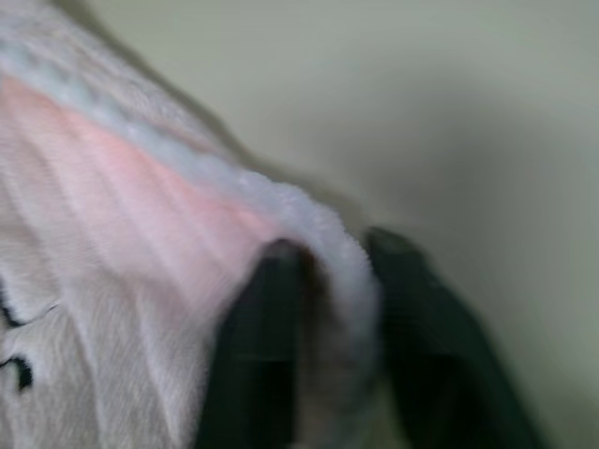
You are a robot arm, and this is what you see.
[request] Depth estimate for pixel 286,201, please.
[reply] Roughly 3.5 inches.
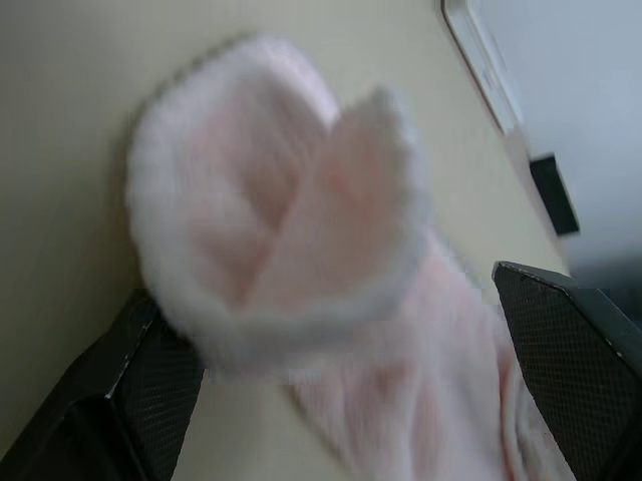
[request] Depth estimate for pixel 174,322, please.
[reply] Roughly 2.7 inches.
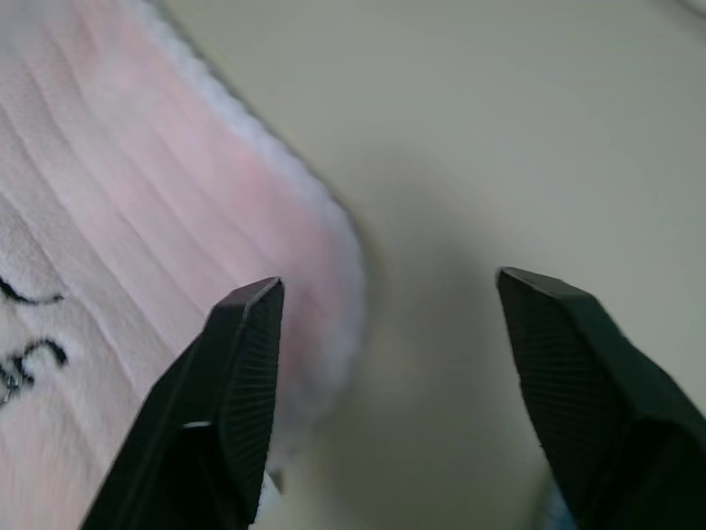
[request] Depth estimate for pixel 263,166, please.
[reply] Roughly 6.4 inches.
